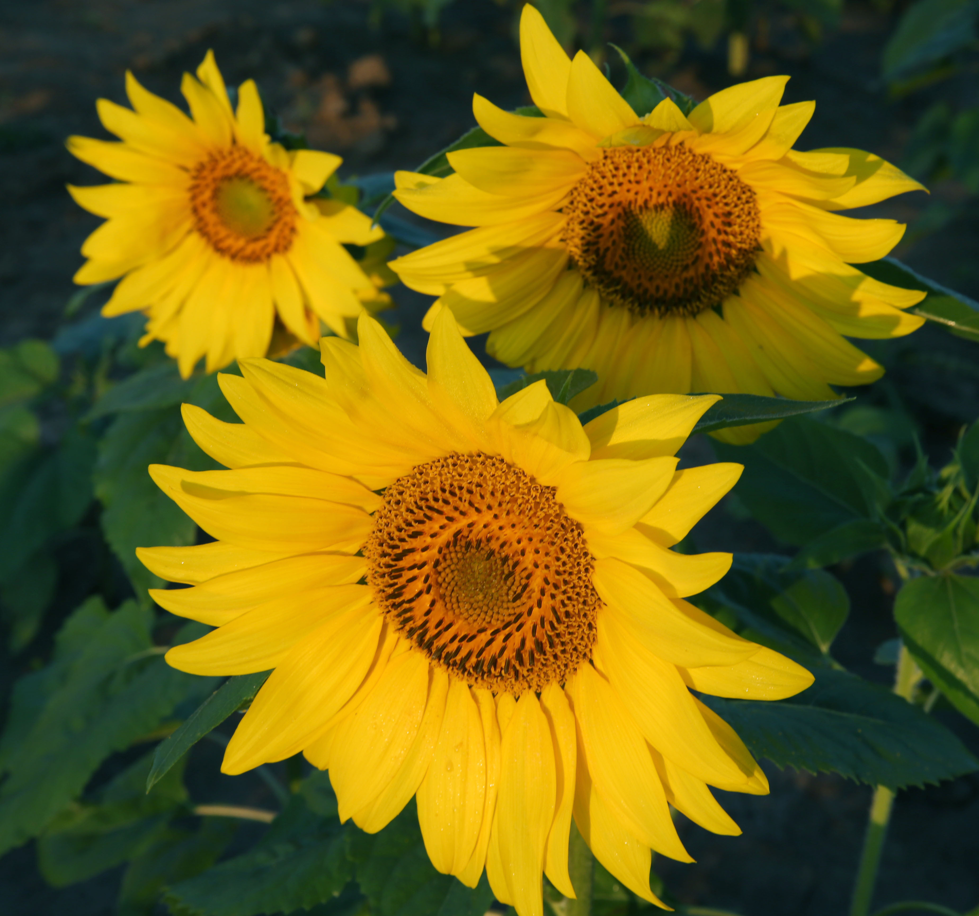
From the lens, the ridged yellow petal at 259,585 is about 47 cm away.
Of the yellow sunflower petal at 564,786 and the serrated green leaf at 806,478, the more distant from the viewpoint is the serrated green leaf.
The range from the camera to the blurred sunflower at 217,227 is 70 cm.
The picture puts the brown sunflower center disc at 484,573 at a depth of 49 cm.
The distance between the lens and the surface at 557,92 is 48 cm.
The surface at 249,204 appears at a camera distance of 69 cm.
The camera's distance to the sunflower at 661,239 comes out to 54 cm.
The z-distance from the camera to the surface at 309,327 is 71 cm.
